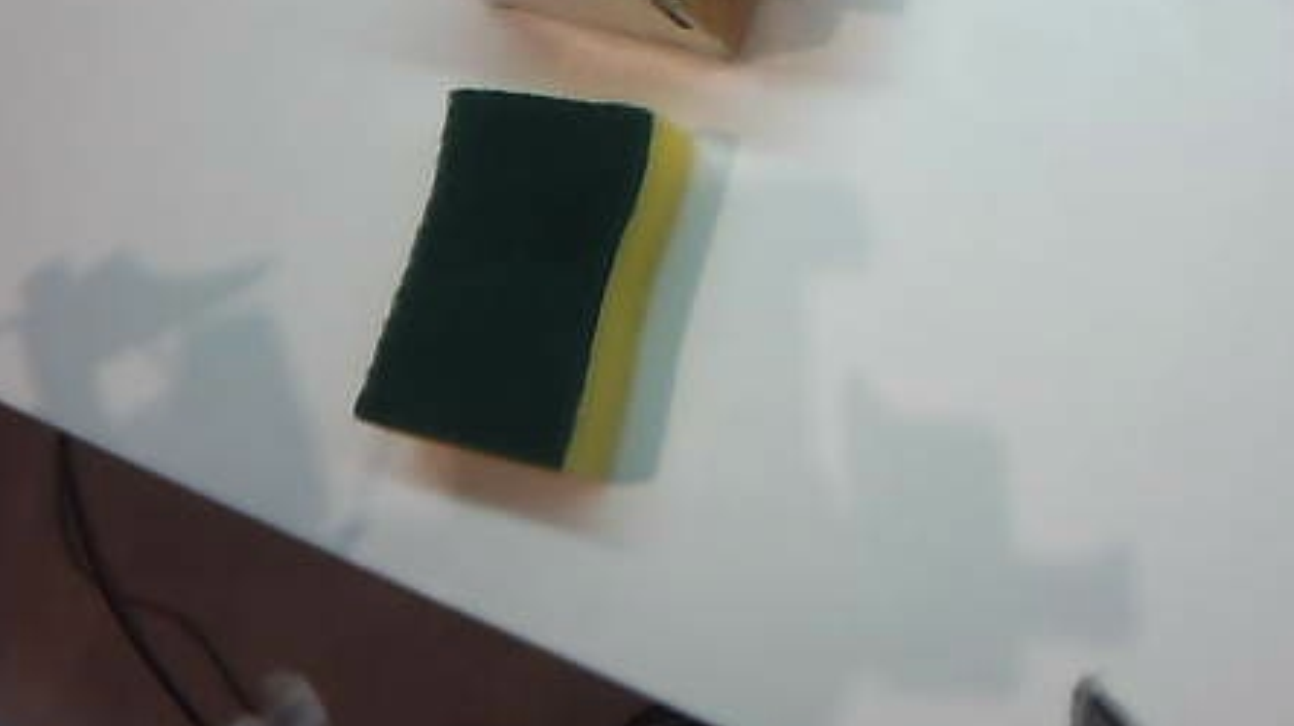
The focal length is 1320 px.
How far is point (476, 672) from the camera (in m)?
1.285
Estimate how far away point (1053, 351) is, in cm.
33.7
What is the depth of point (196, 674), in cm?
140.8
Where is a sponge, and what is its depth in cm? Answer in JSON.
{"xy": [523, 301], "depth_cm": 36.8}
